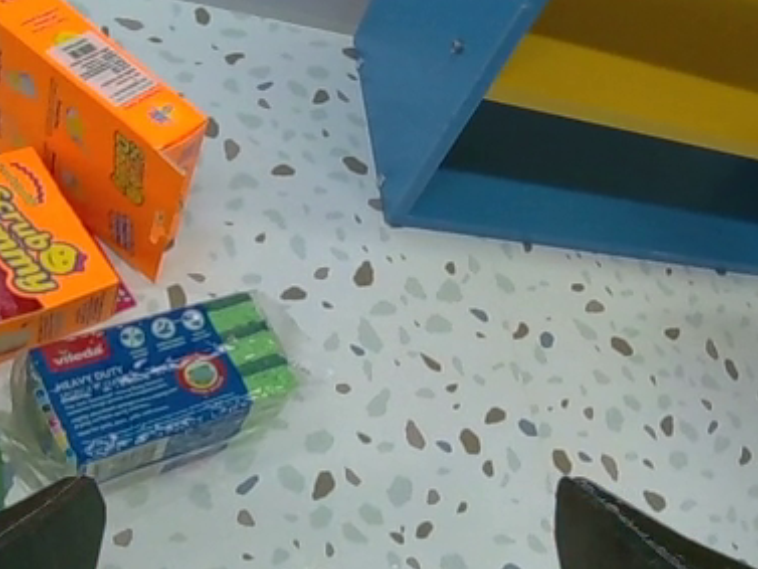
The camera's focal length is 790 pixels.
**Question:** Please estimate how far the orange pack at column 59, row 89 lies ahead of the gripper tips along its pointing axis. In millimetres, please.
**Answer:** 306 mm.

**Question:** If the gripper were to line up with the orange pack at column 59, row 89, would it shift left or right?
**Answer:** Left.

